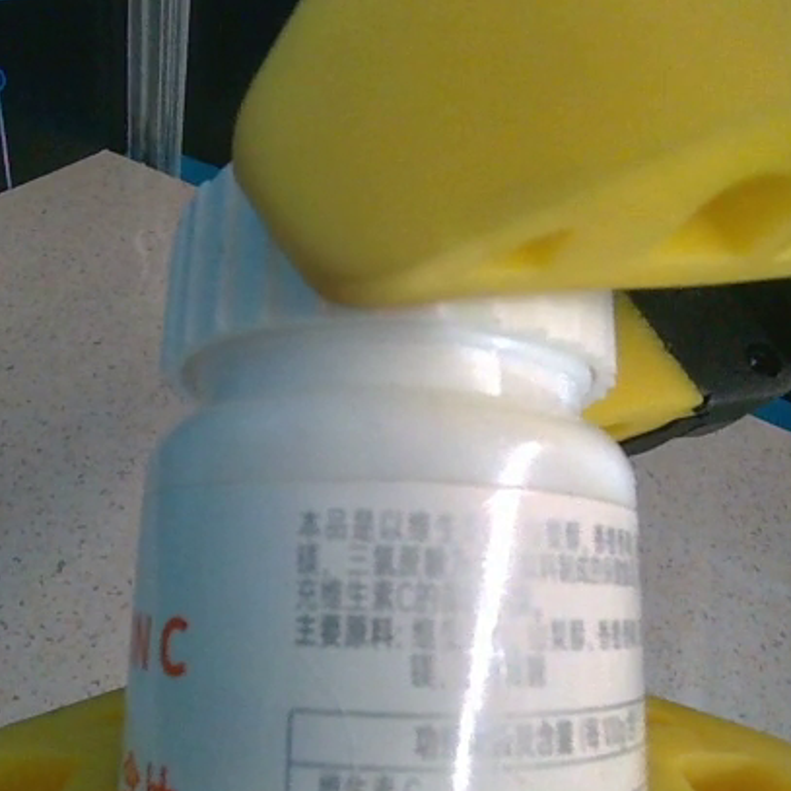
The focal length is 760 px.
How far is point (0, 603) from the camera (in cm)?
34.4
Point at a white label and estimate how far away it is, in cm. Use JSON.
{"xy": [389, 716], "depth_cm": 4.9}
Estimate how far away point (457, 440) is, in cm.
5.3
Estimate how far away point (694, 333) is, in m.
0.11
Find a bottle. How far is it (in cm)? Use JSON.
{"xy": [385, 661], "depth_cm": 5.0}
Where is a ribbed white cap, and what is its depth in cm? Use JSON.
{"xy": [234, 286], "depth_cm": 5.9}
